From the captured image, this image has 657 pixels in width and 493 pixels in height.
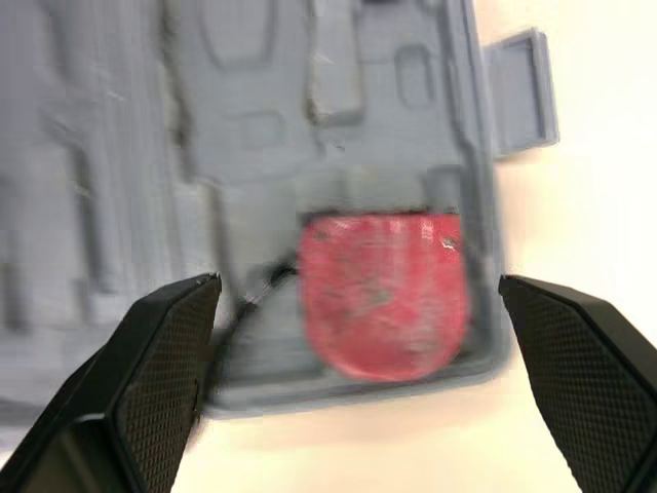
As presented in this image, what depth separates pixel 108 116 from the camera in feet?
0.48

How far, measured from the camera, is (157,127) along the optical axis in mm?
147

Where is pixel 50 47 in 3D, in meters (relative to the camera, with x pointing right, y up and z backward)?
(-0.107, 0.077, -0.151)

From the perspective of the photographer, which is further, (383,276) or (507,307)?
(383,276)

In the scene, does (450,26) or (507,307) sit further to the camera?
(450,26)

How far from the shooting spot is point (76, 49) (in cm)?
15.0

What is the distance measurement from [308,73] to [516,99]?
7.6 cm

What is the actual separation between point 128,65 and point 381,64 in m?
0.09

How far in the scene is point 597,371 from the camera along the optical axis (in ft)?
0.22

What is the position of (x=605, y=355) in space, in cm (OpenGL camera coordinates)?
(4.4, -1.7, -6.4)

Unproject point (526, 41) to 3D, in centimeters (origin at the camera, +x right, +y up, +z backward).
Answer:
(6.9, 7.3, -14.1)

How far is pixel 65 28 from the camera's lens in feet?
0.49

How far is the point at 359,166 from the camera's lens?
0.492ft

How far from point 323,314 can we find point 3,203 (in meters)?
0.13

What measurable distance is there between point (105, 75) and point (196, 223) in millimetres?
64

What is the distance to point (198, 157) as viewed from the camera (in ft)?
0.49

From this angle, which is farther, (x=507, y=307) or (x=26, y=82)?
(x=26, y=82)

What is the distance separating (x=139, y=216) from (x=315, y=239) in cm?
6.5

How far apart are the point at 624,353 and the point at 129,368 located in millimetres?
76

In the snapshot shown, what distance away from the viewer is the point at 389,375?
14.2 cm

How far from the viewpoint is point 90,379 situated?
59mm
